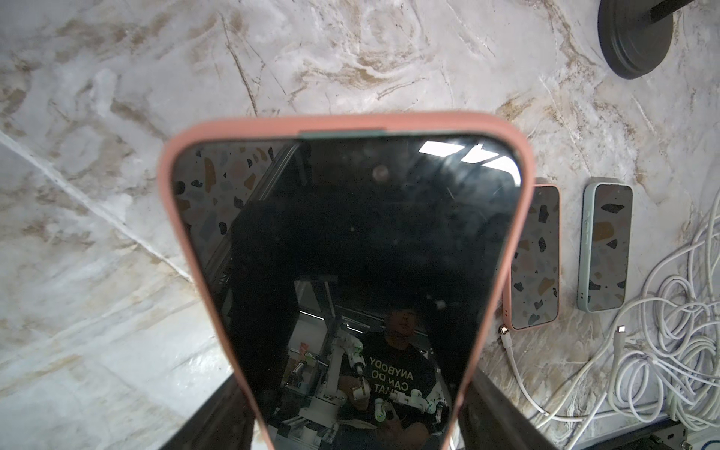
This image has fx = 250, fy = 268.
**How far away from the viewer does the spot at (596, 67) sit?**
30.4 centimeters

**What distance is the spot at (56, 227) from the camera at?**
16.9 centimeters

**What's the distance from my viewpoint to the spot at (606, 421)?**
34.5 centimeters

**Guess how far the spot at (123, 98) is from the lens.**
17.5 centimeters

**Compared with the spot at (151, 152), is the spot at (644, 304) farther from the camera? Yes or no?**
yes

